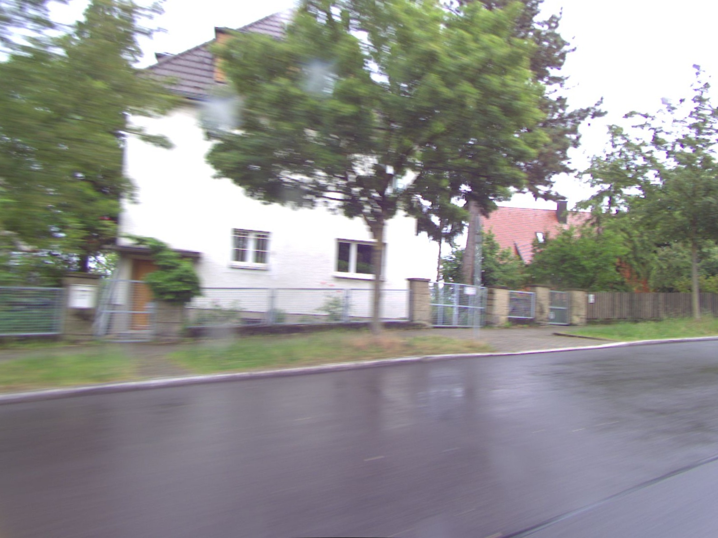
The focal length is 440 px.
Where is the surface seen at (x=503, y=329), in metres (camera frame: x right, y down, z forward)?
(4.49, 1.81, 13.88)

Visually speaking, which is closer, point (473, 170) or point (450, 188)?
point (473, 170)

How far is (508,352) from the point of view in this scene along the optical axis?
9.51 m

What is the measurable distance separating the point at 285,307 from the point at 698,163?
13007 mm

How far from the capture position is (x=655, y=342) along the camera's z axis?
37.5 feet

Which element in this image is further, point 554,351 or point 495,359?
point 554,351

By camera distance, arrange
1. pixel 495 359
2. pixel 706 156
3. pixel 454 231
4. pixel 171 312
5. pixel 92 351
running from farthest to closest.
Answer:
pixel 454 231, pixel 706 156, pixel 171 312, pixel 495 359, pixel 92 351

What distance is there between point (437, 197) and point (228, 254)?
7.01 meters

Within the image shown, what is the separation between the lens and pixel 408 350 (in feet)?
28.4

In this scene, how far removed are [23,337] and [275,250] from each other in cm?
725

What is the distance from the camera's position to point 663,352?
9909 millimetres

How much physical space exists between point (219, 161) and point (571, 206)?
64.7 ft

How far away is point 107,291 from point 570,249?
16.2 meters

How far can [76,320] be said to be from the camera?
933 centimetres

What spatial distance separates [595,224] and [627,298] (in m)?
4.79

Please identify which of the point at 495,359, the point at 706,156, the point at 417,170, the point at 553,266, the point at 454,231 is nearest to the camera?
the point at 495,359

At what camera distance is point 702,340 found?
11.9 m

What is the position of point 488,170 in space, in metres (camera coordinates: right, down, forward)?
(2.84, -2.07, 9.74)

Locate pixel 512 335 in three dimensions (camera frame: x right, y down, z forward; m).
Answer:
(4.24, 1.76, 12.31)

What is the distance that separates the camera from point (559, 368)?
17.1 meters

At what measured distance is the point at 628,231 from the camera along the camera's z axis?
20277mm

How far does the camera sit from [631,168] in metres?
15.0
